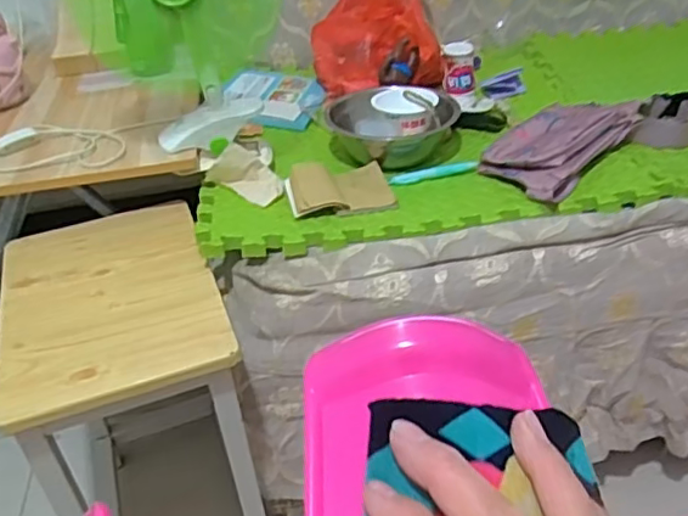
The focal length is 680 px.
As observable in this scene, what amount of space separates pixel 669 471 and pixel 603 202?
490 mm

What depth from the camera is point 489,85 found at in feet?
3.822

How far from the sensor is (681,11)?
55.23 inches

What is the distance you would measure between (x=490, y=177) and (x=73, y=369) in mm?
561

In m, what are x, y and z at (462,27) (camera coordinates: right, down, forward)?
(0.234, -0.454, 1.346)

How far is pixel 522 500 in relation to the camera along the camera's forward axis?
224mm

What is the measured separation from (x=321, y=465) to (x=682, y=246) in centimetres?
72.5

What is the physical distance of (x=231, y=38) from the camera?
1250 mm

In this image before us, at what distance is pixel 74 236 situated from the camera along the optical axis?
0.876 meters

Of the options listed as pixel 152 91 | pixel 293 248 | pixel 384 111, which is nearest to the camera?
pixel 293 248

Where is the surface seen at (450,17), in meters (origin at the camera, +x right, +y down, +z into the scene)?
(0.208, -0.469, 1.333)

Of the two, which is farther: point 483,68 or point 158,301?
point 483,68

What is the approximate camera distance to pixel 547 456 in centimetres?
23.2

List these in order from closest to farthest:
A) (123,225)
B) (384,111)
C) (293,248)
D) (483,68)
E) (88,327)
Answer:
(88,327) < (293,248) < (123,225) < (384,111) < (483,68)

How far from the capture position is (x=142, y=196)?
1.465m

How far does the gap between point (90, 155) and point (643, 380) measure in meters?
0.808

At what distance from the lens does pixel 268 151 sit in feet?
3.151

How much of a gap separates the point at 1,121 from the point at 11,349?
497 mm

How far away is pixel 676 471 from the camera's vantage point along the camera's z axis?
1.043m

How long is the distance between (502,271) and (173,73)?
0.679 meters

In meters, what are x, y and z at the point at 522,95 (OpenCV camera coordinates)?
(0.297, -0.271, 1.138)

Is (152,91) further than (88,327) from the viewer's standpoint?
Yes
